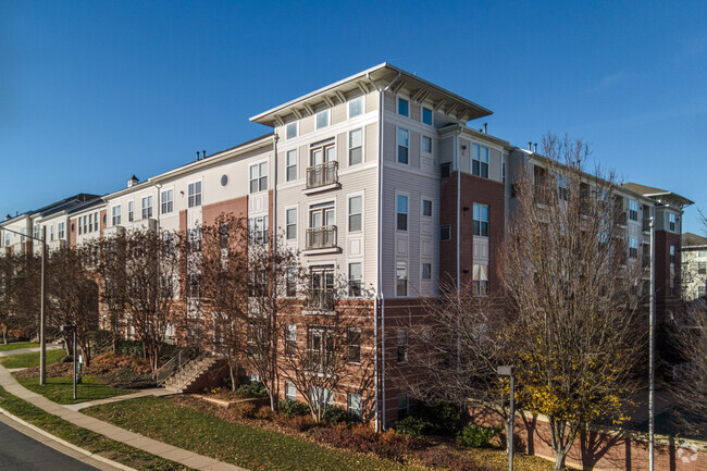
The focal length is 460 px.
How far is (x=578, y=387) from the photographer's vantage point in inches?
688

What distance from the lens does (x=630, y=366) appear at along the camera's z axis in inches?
715

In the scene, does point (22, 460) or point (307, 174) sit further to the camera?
point (307, 174)

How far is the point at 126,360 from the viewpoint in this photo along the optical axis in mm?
33719

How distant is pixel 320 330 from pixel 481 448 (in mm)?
9218

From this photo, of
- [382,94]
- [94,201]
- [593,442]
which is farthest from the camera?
[94,201]

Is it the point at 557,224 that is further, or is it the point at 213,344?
the point at 213,344

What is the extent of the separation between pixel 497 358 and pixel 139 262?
24.7 metres

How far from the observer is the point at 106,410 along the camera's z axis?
71.5ft

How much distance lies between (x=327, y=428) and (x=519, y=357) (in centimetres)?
875

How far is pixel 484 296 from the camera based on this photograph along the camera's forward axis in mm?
25422

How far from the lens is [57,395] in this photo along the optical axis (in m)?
24.8

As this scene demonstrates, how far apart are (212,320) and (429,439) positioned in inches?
530

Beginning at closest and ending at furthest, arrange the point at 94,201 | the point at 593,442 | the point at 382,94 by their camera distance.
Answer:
1. the point at 593,442
2. the point at 382,94
3. the point at 94,201

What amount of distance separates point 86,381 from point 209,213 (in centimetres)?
1316

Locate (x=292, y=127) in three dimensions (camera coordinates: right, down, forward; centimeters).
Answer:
(-365, -640, 2756)

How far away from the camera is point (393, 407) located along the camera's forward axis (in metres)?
22.1

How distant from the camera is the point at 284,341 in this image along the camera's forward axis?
2294 centimetres

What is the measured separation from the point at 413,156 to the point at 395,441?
13732 mm

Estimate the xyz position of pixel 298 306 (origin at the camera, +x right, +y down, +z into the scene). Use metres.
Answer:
(-2.88, 3.71, 24.33)

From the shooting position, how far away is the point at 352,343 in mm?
22750

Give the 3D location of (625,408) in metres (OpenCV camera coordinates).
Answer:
(13.96, 8.86, 23.78)
